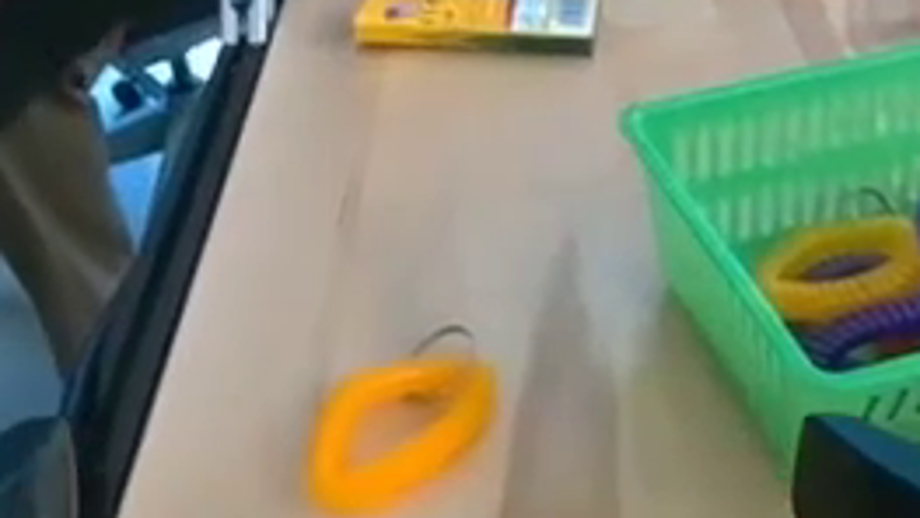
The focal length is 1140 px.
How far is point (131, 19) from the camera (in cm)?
24.1
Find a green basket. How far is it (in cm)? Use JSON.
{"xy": [774, 152], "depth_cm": 33.5}
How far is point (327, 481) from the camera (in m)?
0.299
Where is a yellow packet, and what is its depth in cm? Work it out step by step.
Position in the image: (418, 15)
Opposite edges: (355, 14), (596, 19)
Size in the image = sqrt((596 - 355)**2 + (19 - 14)**2) = 241 px
Real size ~ 9.7 cm
Distance from the camera = focal length * real size / size in the image = 1140 * 9.7 / 241 = 45.9 cm
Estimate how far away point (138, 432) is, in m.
0.326
